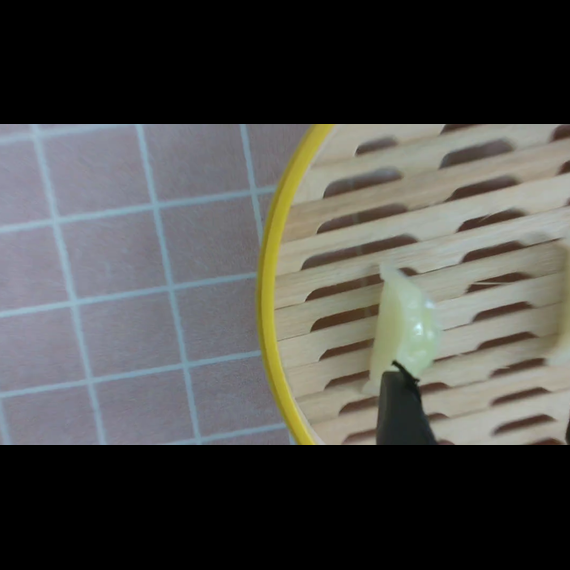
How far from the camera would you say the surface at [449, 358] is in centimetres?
20.8
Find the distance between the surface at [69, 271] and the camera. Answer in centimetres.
22.6
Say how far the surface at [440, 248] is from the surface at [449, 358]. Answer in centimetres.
4.8
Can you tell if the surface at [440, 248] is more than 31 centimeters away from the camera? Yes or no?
No
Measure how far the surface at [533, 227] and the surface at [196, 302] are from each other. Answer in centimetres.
15.4
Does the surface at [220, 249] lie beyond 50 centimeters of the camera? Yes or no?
No
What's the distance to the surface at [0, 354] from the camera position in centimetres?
23.0
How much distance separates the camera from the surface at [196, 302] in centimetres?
22.8
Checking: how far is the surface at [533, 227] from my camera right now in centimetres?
20.3
